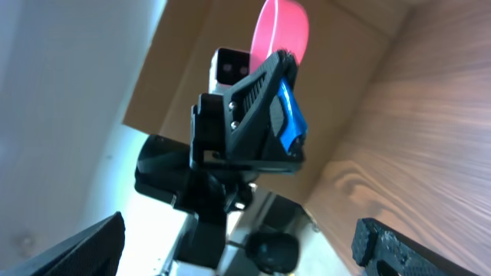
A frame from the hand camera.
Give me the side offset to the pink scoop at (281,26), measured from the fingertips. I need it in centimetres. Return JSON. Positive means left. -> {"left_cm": -2.8}
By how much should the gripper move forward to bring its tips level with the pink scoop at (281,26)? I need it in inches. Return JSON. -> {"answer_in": 5.1}
